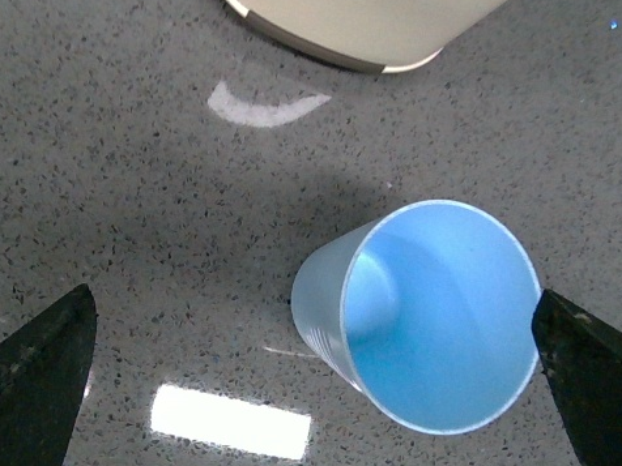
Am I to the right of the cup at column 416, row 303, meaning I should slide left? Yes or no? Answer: No
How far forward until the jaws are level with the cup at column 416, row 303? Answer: About 0.106 m
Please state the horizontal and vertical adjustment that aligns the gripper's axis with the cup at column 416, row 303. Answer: 0.061 m right and 0.088 m down
